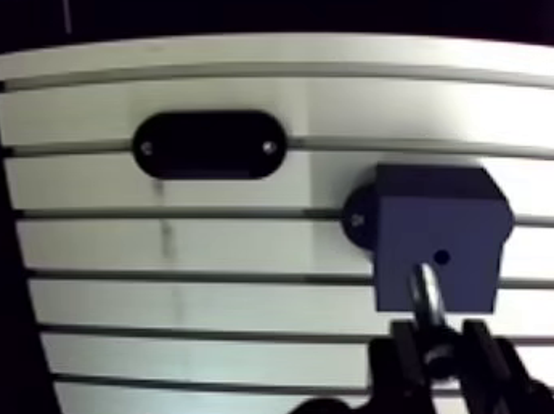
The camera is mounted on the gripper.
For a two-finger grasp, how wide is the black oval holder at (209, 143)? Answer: 1.8 inches
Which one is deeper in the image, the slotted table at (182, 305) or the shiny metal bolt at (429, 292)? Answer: the slotted table
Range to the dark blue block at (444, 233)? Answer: 13.8 inches
